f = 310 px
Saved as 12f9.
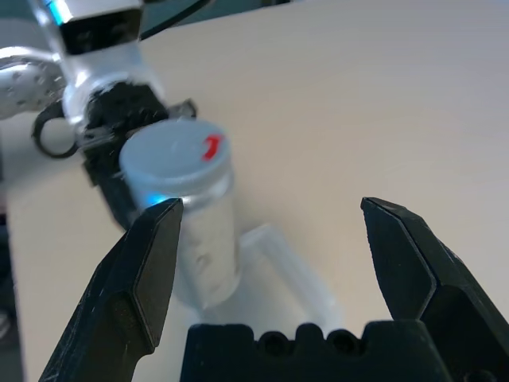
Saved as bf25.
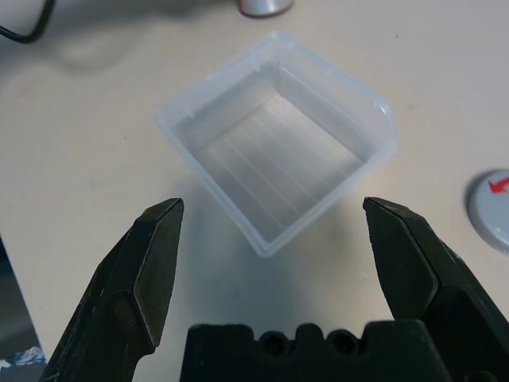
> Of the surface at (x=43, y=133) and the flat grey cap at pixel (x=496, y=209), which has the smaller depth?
flat grey cap at pixel (x=496, y=209)
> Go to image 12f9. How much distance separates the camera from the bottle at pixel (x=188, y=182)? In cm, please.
13.4
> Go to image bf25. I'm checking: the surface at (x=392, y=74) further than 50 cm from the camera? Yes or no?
No.
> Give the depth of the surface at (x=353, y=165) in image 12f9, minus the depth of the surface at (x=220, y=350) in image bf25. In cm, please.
33.8
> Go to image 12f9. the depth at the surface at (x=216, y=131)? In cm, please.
14.8
